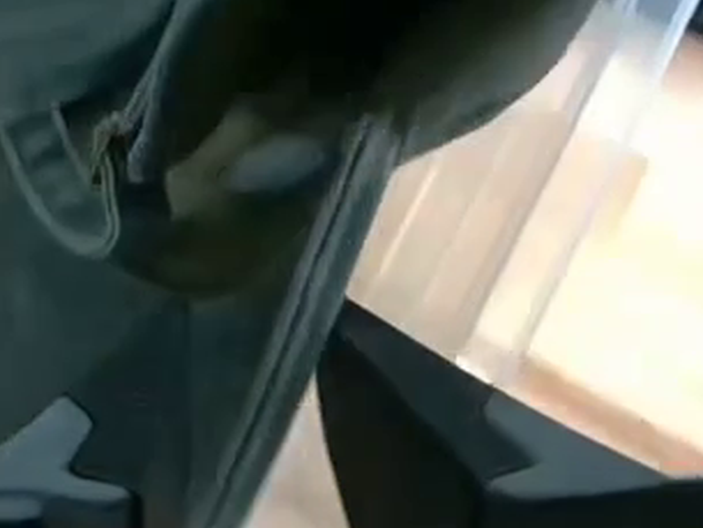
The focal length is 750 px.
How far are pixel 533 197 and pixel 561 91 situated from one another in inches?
1.80

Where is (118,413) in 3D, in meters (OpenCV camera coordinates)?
(-0.022, 0.014, 0.068)

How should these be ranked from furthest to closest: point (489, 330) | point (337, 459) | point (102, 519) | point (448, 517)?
point (489, 330) → point (337, 459) → point (448, 517) → point (102, 519)

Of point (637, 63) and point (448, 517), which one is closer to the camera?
point (448, 517)

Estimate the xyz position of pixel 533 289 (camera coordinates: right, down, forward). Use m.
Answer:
(0.066, 0.009, 0.304)

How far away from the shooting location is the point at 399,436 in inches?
3.05

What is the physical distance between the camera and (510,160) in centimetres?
31.2

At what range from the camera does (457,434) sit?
0.230ft

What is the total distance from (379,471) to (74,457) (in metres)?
0.035

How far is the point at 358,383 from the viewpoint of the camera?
3.44 inches

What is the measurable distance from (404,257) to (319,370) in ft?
0.653

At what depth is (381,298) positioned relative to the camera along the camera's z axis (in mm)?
299

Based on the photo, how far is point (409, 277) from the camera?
0.301 metres

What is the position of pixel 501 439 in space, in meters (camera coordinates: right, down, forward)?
(0.012, 0.015, 0.070)

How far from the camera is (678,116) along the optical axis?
31.9cm

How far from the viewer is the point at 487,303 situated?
0.302 metres

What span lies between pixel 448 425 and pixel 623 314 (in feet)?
0.818

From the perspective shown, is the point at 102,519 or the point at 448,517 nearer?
the point at 102,519

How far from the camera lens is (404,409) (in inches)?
2.98

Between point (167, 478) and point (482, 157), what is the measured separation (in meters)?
0.256

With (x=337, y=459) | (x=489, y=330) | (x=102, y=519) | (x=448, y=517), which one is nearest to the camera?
(x=102, y=519)

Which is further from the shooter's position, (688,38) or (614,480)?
(688,38)
